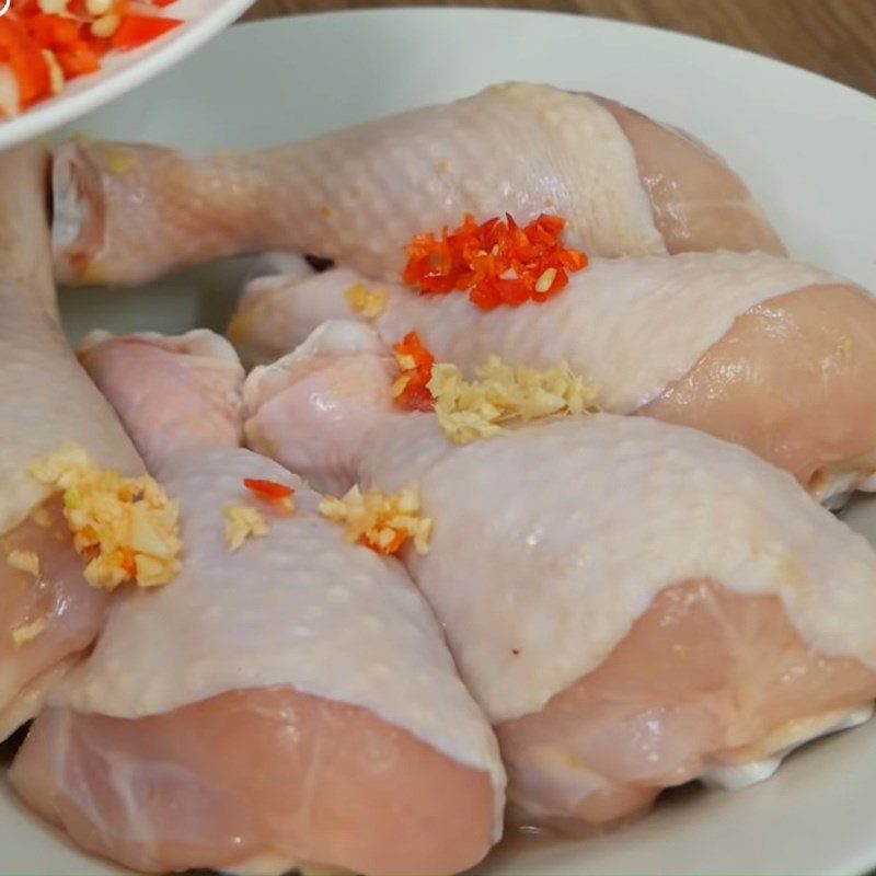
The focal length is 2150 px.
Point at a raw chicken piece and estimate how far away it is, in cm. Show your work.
Pixel: (405, 188)
Opposite edges: (55, 210), (728, 172)
Apparent size = sqrt((728 - 55)**2 + (210 - 172)**2) = 674 px
True size ~ 13.0 cm
Distance from the camera = focal length * true size / apparent size = 2150 * 13.0 / 674 = 41.5 cm
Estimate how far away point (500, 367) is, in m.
0.38
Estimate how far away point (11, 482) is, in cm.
34.5
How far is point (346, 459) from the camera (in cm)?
38.0
